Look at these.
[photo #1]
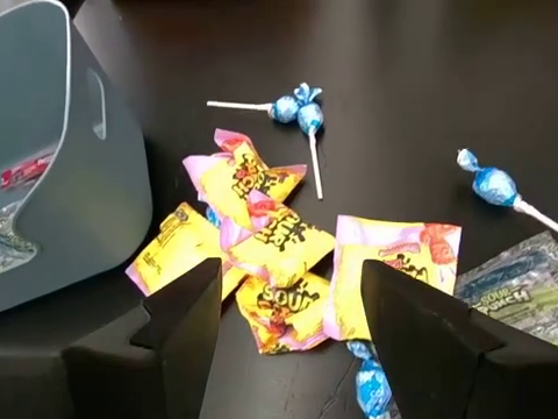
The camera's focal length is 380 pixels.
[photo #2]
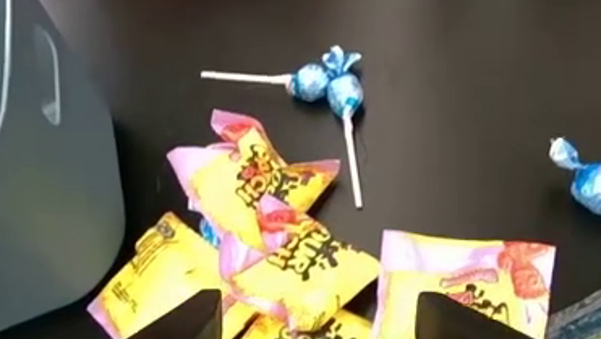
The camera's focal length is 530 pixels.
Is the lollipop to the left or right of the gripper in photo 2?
right
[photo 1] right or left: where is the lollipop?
right
